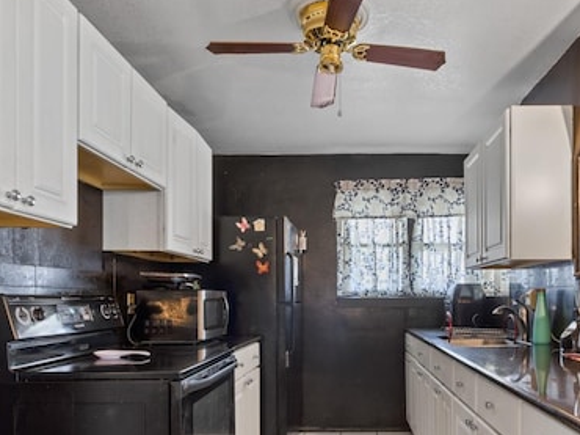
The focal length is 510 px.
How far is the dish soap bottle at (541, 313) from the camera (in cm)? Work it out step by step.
Edge pixels: (543, 288), (540, 345)
Physical size ≈ 29.3 cm
Apparent size = √((543 - 540)² + (345 - 288)²) = 57 px
Distance = focal length · physical size / apparent size = 510 · 29.3 / 57 = 262.2 cm
